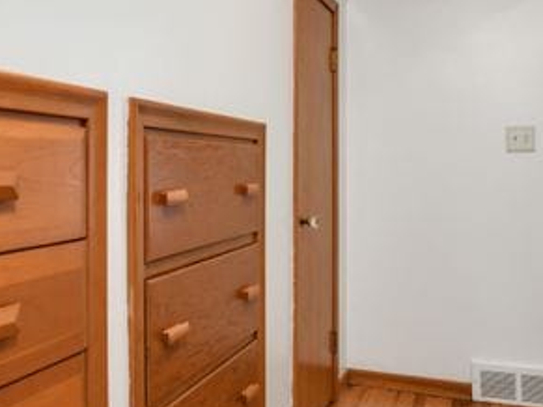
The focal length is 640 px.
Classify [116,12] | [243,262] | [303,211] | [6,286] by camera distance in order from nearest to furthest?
[6,286], [116,12], [243,262], [303,211]

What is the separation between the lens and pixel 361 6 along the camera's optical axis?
11.1 ft

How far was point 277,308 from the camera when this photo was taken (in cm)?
232

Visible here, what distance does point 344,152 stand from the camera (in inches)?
135

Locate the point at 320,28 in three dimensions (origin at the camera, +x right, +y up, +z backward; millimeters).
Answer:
(218, 800, -2907)

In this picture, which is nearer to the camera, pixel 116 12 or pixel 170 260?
pixel 116 12

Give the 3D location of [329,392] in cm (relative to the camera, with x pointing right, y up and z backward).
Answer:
(27, -90, -313)

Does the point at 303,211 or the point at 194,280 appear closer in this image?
the point at 194,280

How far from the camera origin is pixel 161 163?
1447mm

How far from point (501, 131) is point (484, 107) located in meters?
0.14

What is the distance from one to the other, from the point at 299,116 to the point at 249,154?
2.14 feet

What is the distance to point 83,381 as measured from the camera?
1.18 meters

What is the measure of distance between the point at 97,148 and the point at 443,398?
2649 mm

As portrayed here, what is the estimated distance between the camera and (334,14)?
123 inches

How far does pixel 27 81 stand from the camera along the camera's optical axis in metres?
0.99

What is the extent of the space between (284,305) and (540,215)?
1494 millimetres

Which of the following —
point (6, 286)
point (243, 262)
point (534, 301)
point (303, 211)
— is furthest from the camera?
point (534, 301)

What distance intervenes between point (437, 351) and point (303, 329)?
102 cm

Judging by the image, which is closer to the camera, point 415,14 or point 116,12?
point 116,12

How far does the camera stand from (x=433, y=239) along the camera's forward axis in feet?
11.0

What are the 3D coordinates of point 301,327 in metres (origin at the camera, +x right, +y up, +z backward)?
(0.12, -0.50, -2.63)

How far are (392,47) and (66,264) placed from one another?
2.61 m

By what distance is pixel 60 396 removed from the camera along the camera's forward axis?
1.11 meters
